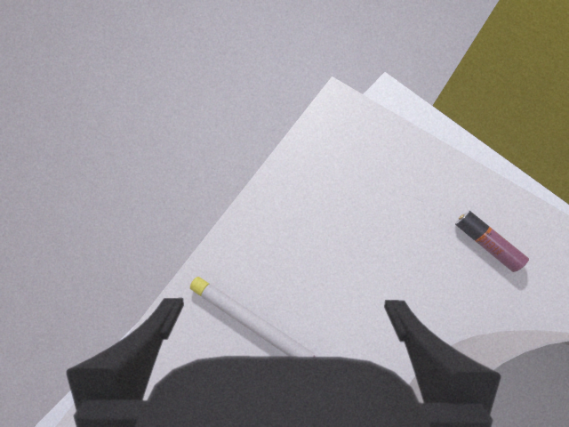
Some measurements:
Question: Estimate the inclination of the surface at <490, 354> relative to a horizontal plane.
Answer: roughly 89 degrees

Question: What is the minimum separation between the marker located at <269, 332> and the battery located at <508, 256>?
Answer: roughly 13.9 cm

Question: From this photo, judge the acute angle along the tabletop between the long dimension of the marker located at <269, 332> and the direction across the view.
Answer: roughly 32 degrees

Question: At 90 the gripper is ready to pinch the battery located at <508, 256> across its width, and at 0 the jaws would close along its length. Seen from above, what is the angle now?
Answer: roughly 44 degrees

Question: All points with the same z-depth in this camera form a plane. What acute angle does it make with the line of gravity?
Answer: roughly 76 degrees

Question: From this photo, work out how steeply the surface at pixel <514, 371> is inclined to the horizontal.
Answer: roughly 0 degrees

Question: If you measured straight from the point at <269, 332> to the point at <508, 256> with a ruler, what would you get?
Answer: roughly 17.4 cm

